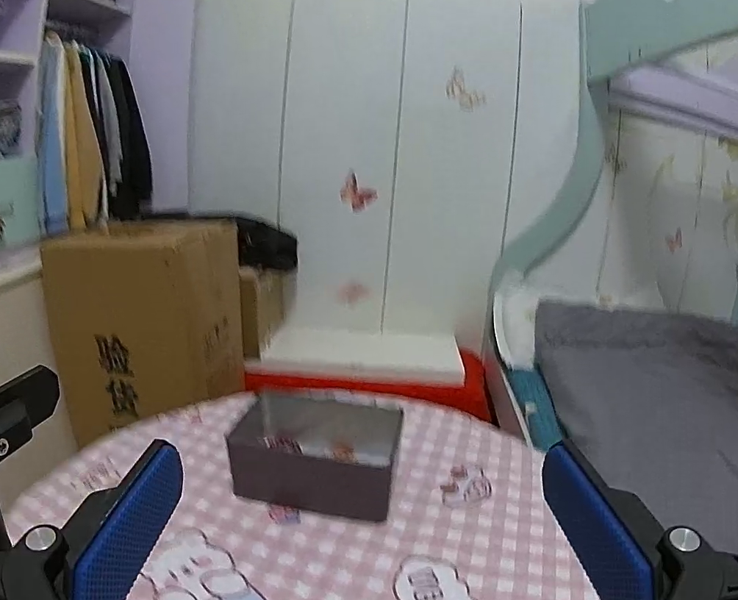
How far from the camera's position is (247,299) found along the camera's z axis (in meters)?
1.302

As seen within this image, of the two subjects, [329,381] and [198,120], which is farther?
[198,120]

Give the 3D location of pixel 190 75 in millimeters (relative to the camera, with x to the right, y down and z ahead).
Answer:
(-639, -819, 1417)

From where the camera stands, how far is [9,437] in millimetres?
94

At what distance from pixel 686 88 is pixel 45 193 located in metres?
2.104

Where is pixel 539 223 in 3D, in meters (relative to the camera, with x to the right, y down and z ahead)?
(0.583, -0.265, 1.468)

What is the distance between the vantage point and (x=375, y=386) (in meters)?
1.342

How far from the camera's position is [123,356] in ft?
3.161

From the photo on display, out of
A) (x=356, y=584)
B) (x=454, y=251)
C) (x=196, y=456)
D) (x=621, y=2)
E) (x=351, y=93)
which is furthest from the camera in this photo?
(x=454, y=251)

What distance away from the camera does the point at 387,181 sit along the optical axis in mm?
1496

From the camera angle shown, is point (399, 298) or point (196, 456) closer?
point (196, 456)

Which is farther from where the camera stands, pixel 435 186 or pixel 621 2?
pixel 435 186

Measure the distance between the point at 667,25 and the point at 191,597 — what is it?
1.271 m

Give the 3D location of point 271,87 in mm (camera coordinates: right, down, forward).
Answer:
(-331, -734, 1423)

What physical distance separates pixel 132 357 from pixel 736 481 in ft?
4.356

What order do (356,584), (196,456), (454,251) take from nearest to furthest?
(356,584), (196,456), (454,251)

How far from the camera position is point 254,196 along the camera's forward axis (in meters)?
1.539

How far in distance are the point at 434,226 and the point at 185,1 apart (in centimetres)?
122.3

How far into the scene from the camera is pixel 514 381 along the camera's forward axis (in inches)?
48.20

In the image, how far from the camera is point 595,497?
0.270 feet

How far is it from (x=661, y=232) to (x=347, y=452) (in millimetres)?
1543

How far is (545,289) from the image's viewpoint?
4.952 ft

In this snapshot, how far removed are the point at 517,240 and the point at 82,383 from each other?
55.55 inches
